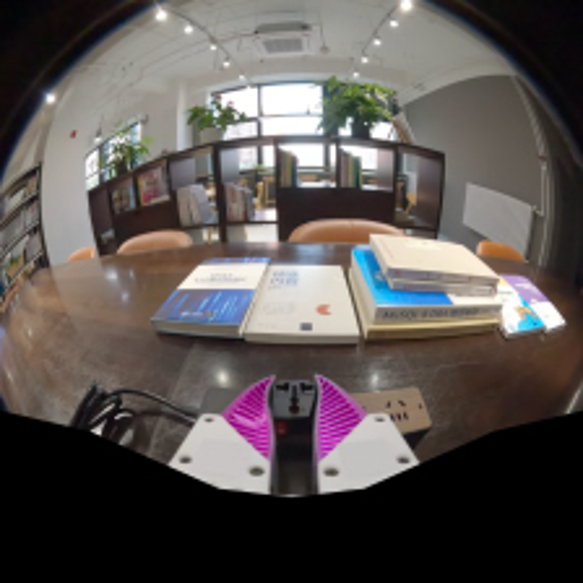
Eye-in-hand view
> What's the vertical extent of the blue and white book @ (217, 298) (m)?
It's 0.033 meters tall.
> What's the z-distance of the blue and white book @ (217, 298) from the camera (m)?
That's 0.360 meters.
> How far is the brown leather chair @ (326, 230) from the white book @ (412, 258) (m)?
It's about 0.429 meters.
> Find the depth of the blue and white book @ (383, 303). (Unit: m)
0.292 meters, roughly.
